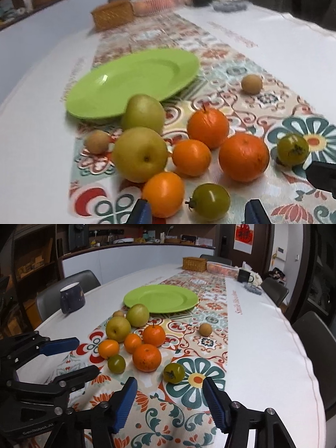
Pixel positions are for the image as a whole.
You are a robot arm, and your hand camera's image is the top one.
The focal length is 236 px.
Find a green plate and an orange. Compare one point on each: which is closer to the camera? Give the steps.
Green plate: at (134, 80), depth ≈ 36.7 cm
Orange: at (163, 194), depth ≈ 16.7 cm
Depths: 16.7 < 36.7
Closer: orange
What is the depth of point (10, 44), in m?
1.147
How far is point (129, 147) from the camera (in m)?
0.185
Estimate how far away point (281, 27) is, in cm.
52.0
